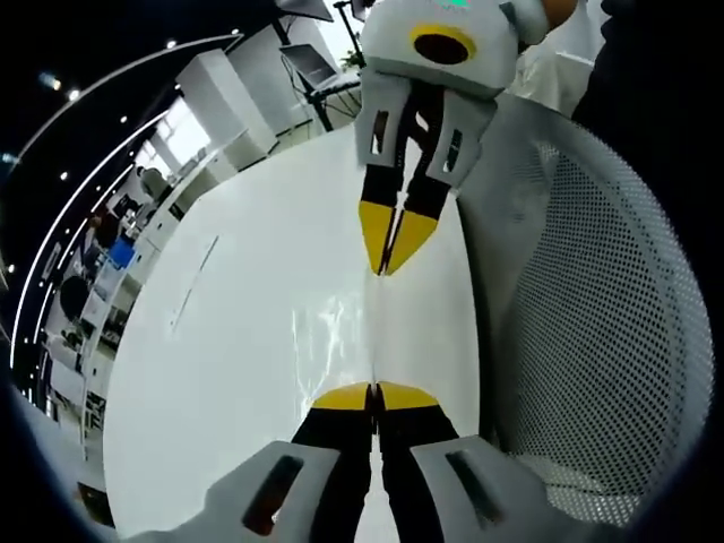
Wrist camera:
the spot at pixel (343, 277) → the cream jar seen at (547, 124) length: Not in the image
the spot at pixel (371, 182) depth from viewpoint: 14 cm
